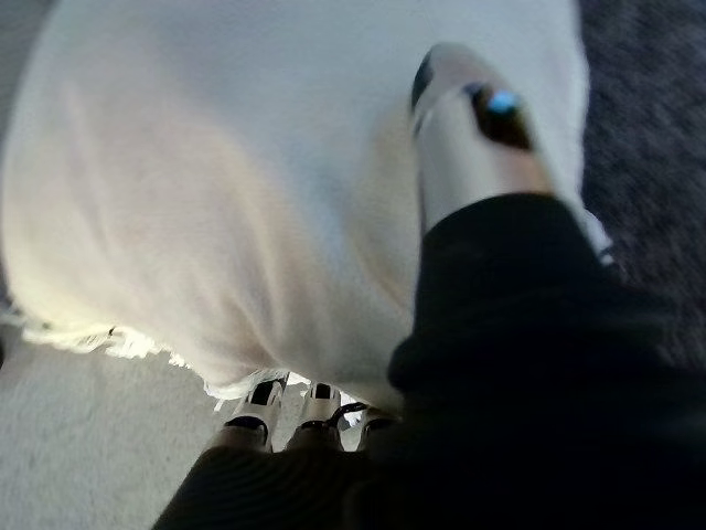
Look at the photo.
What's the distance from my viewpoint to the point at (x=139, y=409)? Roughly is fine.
Maybe 10 in.
